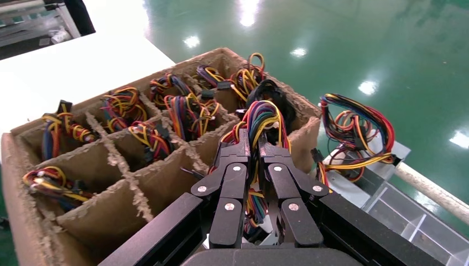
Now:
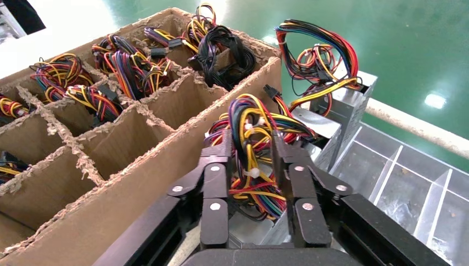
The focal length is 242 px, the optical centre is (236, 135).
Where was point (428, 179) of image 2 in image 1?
[448, 251]
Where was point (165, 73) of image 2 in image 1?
[213, 118]
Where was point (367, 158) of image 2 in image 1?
[388, 218]
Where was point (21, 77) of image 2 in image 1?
[90, 104]
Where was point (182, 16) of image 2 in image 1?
[232, 58]
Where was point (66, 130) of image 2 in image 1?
[125, 163]
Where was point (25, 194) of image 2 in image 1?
[89, 220]
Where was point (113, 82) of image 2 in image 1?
[166, 119]
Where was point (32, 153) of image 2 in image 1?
[90, 173]
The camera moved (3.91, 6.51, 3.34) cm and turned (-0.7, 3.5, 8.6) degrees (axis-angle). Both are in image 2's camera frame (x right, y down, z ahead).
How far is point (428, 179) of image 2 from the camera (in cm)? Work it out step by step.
In image 1: (448, 251)
Lens distortion: small
Corrected for the turn = (448, 251) rotated by (0.7, -3.5, -8.6) degrees = (436, 212)
Parallax in y = 212 - 179 = 33 px
Pixels from centre = 212 - 135 = 77 px
Depth = (focal length · move down - pixels from centre · move ahead) / parallax = (242 · 6.51 - 77 · 3.34) / 33 = (1575.42 - 257.18) / 33 = 1318.24 / 33 = 39.9 cm
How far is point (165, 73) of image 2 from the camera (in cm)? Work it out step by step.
In image 1: (213, 118)
Lens distortion: small
Corrected for the turn = (213, 118) rotated by (0.7, -3.5, -8.6) degrees = (195, 120)
Parallax in y = 120 - 73 = 47 px
Pixels from centre = 120 - 135 = -15 px
Depth = (focal length · move down - pixels from centre · move ahead) / parallax = (242 · 6.51 - (-15) · 3.34) / 47 = (1575.42 - (-50.1)) / 47 = 1625.52 / 47 = 34.6 cm
